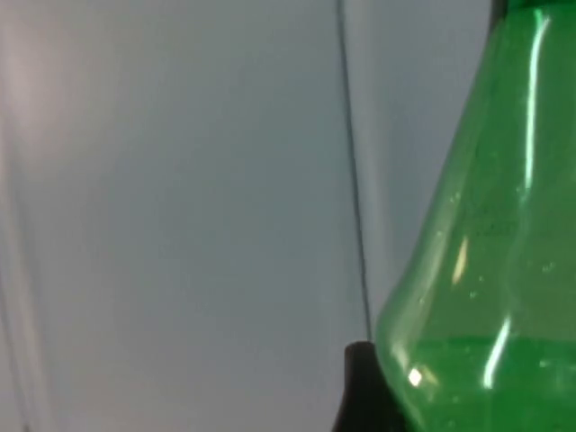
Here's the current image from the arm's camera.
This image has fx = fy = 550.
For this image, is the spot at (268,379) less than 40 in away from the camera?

yes

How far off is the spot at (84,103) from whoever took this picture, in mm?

431

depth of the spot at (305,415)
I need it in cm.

38.3

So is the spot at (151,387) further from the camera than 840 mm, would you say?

no

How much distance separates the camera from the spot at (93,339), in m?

0.477

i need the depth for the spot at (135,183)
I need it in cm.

42.3

